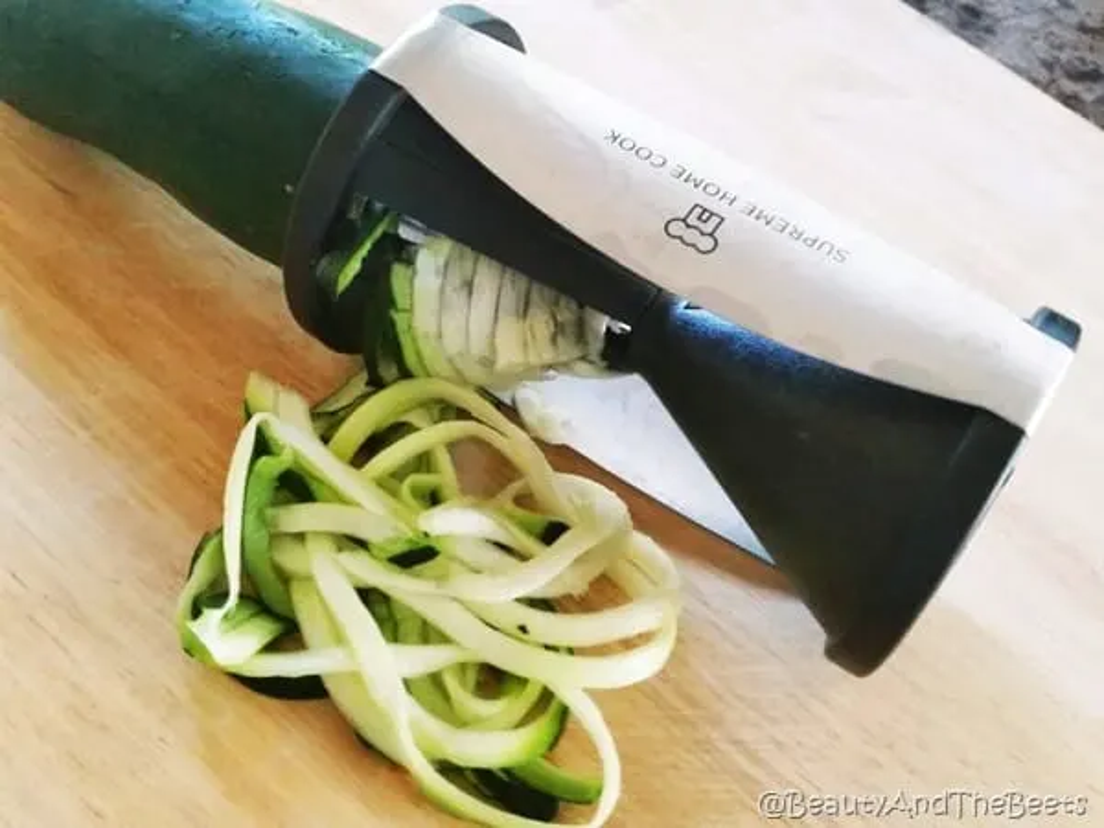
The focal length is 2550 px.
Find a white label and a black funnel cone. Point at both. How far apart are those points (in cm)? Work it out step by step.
White label: pixel (722, 230), depth ~ 42.7 cm
Black funnel cone: pixel (828, 468), depth ~ 42.0 cm
Gap in the image plane ~ 4.3 cm
Depth gap = 42.7 - 42.0 = 0.7 cm
Distance = sqrt(gap in the image plane**2 + depth gap**2) = sqrt(4.3**2 + 0.7**2) = 4.4 cm
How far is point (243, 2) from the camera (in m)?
0.477
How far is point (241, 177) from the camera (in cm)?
46.4
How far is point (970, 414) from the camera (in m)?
0.411
